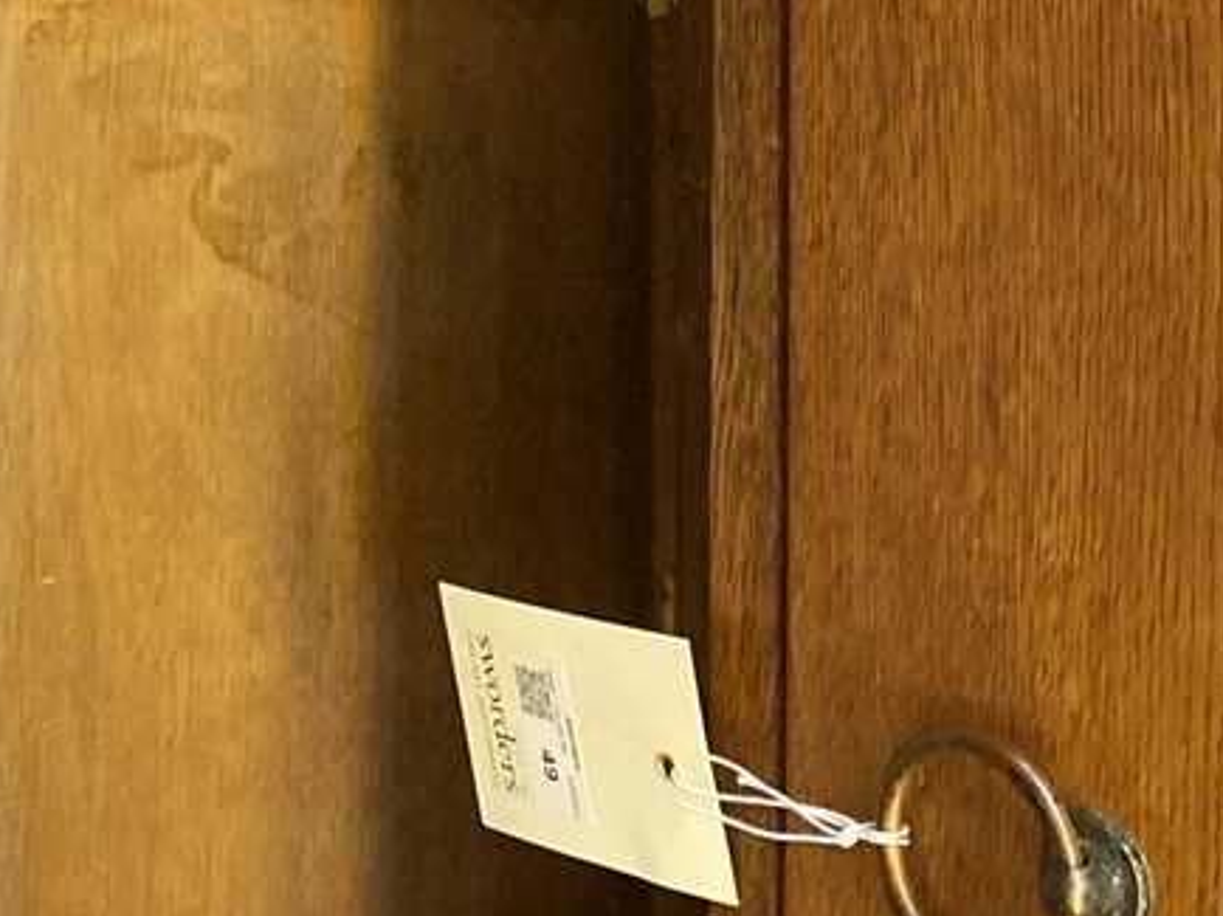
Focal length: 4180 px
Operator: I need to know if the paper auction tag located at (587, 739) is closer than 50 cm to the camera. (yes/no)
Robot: no
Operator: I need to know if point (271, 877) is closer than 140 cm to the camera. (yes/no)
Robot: yes
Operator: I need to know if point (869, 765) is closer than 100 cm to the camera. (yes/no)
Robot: yes
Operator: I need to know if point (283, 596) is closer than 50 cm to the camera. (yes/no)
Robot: no
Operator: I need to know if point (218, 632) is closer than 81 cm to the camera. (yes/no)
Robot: no
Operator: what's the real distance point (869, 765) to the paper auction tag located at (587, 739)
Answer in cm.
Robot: Roughly 8.9 cm in a straight line.
